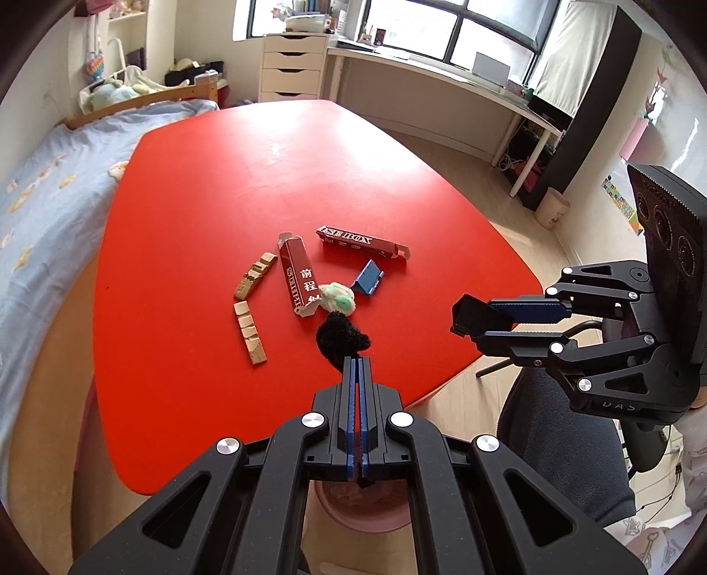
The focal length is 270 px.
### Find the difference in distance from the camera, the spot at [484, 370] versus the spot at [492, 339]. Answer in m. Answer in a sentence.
That's about 0.581 m.

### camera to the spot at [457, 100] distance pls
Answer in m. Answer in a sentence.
I'd estimate 1.464 m.

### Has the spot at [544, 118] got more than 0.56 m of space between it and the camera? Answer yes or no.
Yes.

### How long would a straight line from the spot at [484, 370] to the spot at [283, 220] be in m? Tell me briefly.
Looks like 0.696 m.

